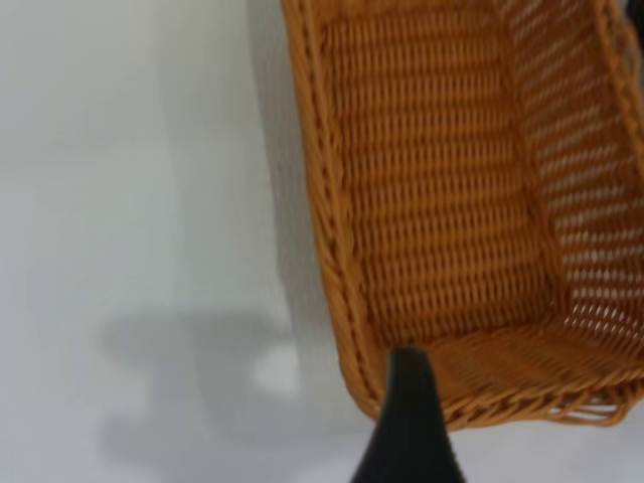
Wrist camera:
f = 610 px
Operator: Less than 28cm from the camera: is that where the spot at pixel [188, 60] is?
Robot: No.
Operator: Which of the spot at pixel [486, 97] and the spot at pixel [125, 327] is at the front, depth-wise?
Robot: The spot at pixel [125, 327].
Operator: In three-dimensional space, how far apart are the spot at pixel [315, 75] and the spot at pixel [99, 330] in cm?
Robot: ~18.8cm.
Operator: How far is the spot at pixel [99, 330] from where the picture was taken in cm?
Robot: ~35.5cm.
